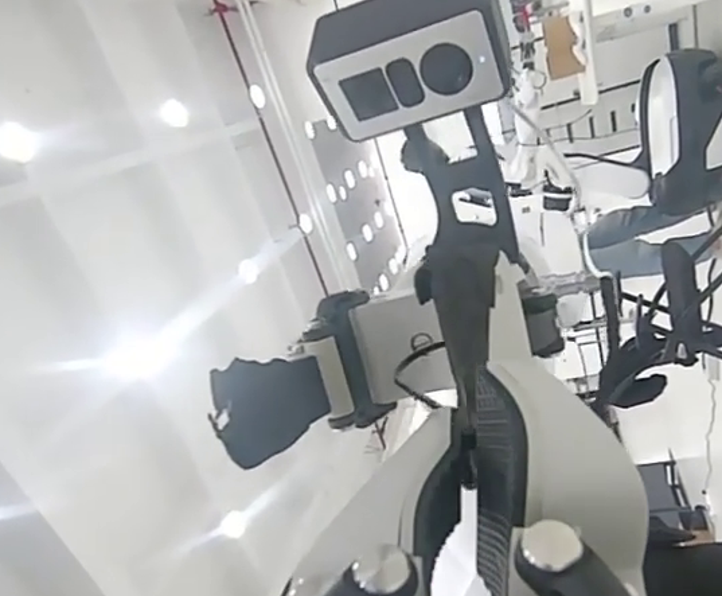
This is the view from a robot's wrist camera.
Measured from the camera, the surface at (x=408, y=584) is 0.08 metres away.
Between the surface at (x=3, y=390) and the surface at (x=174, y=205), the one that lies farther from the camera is the surface at (x=174, y=205).
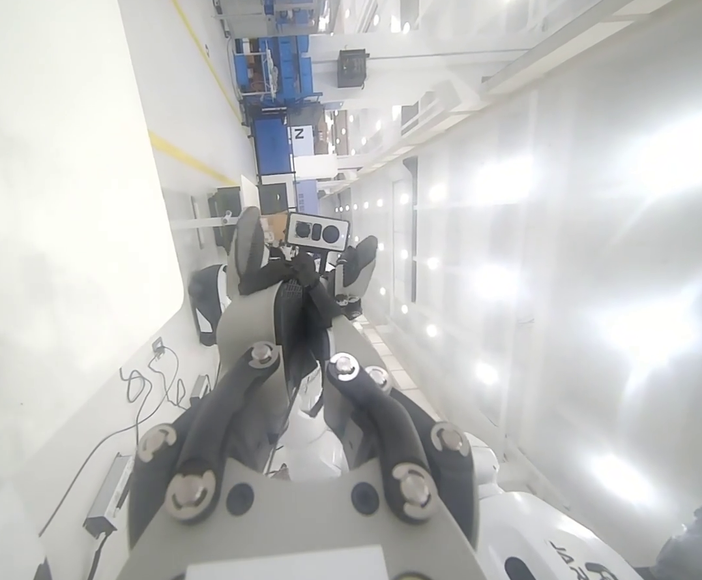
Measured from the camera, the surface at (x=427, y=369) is 6.71 metres away.
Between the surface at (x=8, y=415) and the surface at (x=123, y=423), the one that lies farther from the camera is the surface at (x=123, y=423).
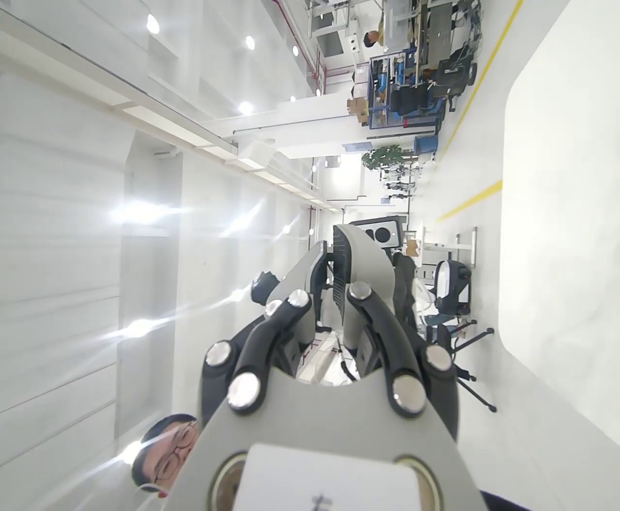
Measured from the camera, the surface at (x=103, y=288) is 3.64 metres away.
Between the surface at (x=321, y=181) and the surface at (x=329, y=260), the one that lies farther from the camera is the surface at (x=321, y=181).
